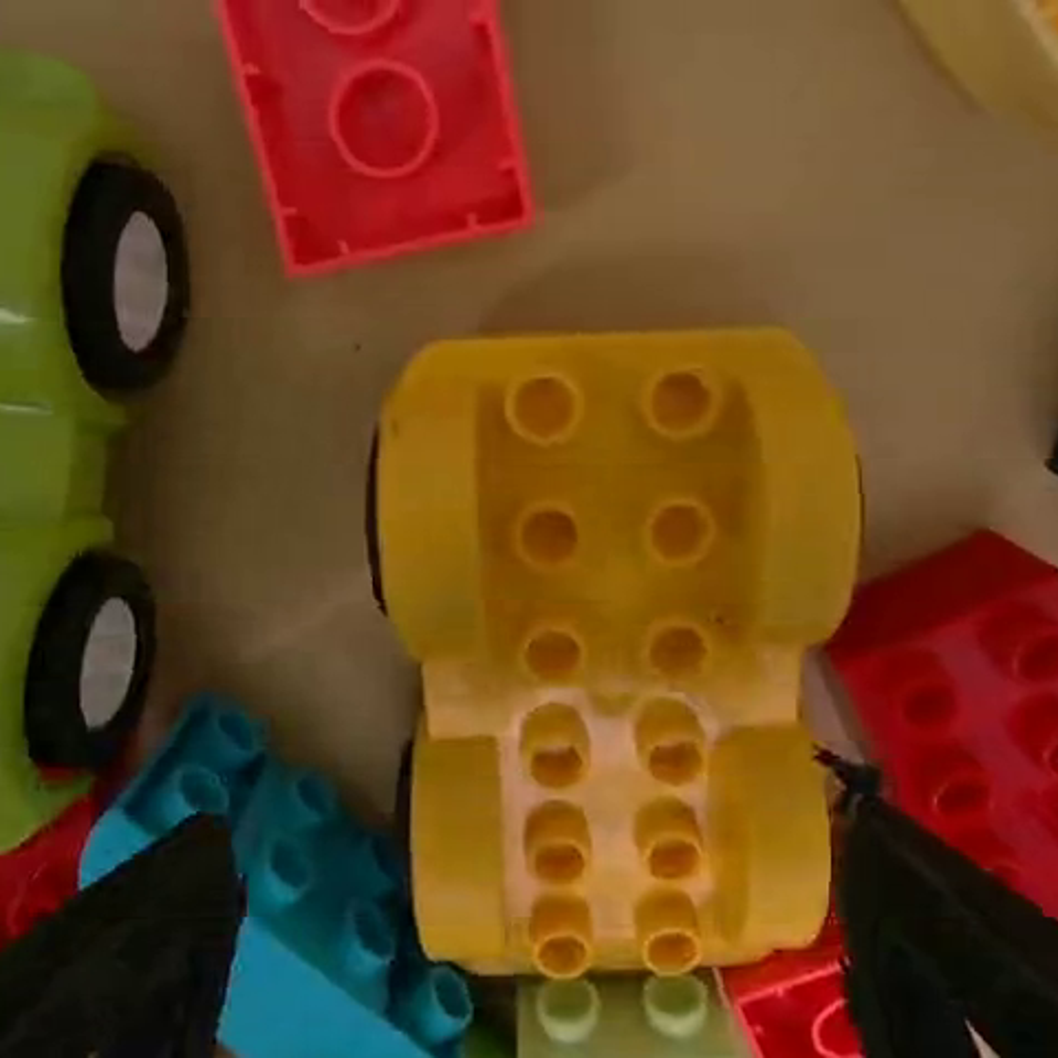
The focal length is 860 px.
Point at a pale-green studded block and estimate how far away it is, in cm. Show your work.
Location: (627, 1019)
Endpoints: (514, 1013), (737, 1013)
Apparent span = 737 - 514 = 223 px
True span ~ 3.4 cm
Depth = focal length * true span / apparent span = 860 * 3.4 / 223 = 13.1 cm
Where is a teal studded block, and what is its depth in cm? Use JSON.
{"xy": [296, 882], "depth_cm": 12.0}
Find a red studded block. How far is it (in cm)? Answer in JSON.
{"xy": [1012, 737], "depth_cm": 12.2}
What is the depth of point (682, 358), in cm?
10.5
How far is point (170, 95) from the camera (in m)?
0.115
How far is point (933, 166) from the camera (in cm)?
11.8
